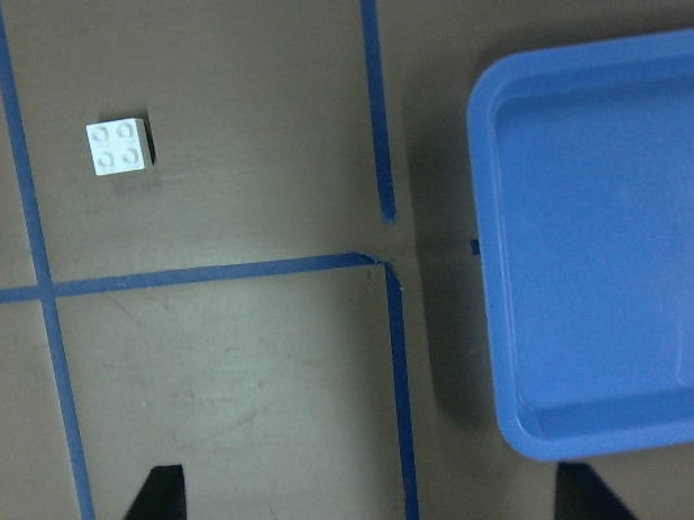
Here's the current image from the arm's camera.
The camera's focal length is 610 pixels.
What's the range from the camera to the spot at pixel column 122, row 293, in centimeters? 42.1 centimeters
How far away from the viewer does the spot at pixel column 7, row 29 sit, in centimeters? 38.5 centimeters
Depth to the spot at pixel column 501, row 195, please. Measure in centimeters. 40.9 centimeters
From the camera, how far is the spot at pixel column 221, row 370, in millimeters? 435 millimeters
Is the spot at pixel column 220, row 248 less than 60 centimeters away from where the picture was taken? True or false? true
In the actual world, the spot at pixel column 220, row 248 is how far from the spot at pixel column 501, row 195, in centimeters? 19.5 centimeters
